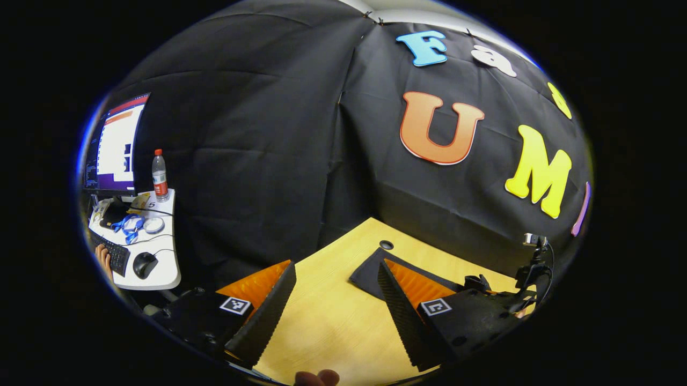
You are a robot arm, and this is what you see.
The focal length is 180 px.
> Could you tell me how far apart the spot at (x=348, y=140) and the spot at (x=281, y=110) really are?
A) 41.6 inches
B) 27.8 inches
C) 12.4 inches
D) 18.5 inches
C
> What depth would a depth sensor at the camera report for the spot at (x=348, y=140)?
A) 14.2 inches
B) 27.7 inches
B
> is the spot at (x=357, y=325) behind the spot at (x=439, y=273) depth-wise
A) No
B) Yes
A
> Not the pixel distance, the real one: how far is the spot at (x=439, y=273) from the spot at (x=366, y=265)?
A) 11.3 inches
B) 5.7 inches
A
> Need the closer of the spot at (x=366, y=265) and the spot at (x=325, y=71) to the camera.
A) the spot at (x=325, y=71)
B) the spot at (x=366, y=265)
B
> Compute the depth of the spot at (x=233, y=202) in camera coordinates.
A) 22.5 inches
B) 41.0 inches
C) 74.9 inches
A
> depth from camera for the spot at (x=281, y=110)
A) 21.1 inches
B) 10.9 inches
C) 78.6 inches
D) 40.7 inches
A
